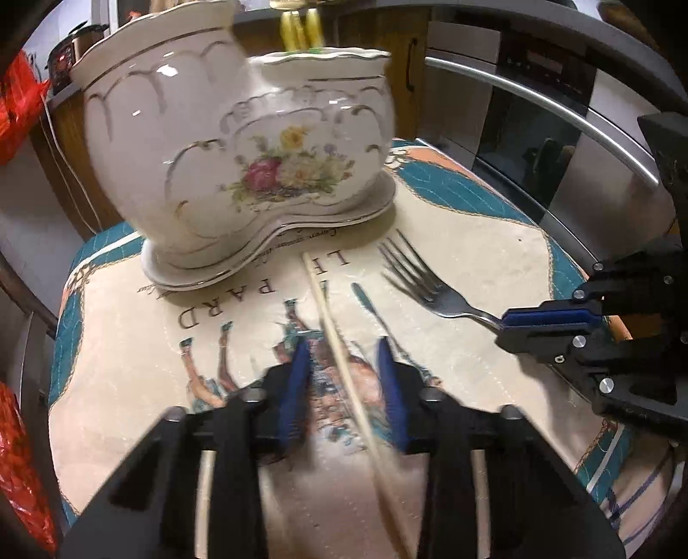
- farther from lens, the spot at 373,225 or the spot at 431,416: The spot at 373,225.
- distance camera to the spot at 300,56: 8.3 cm.
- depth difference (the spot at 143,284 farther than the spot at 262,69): 6.2 cm.
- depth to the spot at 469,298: 14.6 cm.
